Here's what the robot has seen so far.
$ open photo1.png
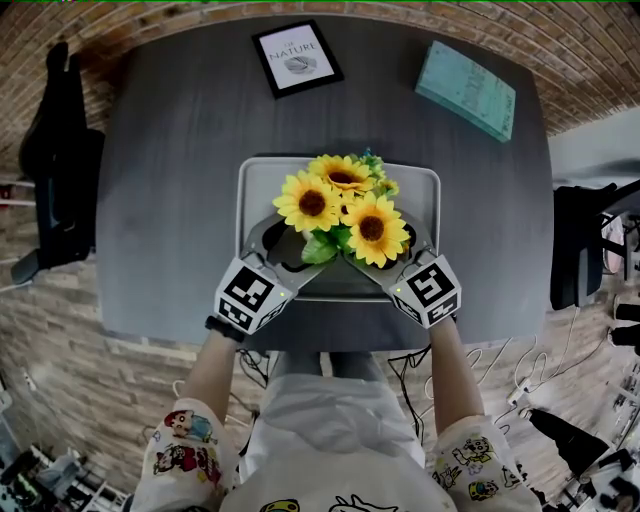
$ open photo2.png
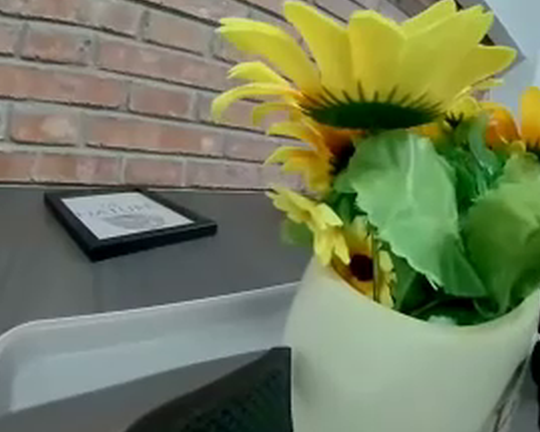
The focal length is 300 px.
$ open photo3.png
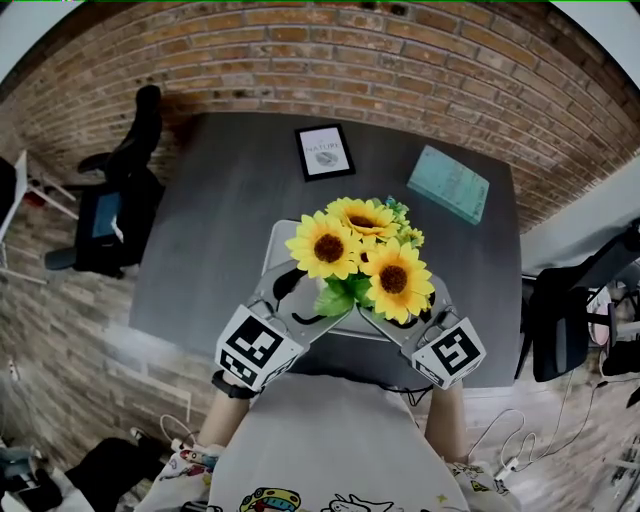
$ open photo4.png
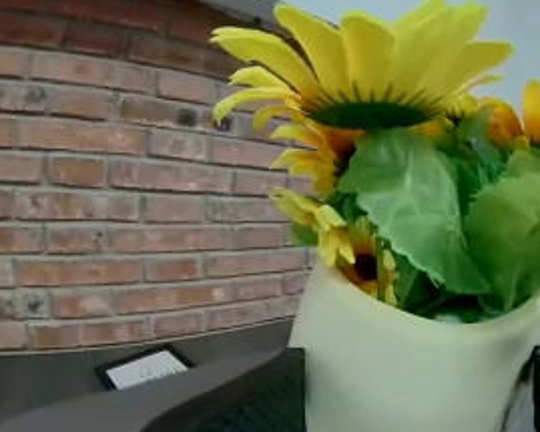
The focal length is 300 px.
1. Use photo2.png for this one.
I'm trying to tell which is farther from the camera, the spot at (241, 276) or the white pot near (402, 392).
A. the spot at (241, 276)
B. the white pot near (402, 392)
A. the spot at (241, 276)
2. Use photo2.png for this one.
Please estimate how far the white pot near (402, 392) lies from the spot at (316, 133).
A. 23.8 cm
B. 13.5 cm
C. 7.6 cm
C. 7.6 cm
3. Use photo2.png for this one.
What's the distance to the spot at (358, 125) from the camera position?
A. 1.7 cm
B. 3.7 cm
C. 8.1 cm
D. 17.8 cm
C. 8.1 cm
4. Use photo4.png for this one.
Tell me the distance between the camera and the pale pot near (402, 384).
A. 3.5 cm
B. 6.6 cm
B. 6.6 cm
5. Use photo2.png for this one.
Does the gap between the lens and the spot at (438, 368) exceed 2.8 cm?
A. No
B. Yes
B. Yes
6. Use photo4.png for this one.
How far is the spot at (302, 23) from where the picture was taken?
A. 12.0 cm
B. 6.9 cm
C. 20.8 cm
B. 6.9 cm
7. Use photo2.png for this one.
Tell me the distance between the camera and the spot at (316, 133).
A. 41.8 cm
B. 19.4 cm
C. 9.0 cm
C. 9.0 cm
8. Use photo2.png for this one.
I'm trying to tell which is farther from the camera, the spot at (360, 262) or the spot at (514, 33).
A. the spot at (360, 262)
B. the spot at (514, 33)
B. the spot at (514, 33)
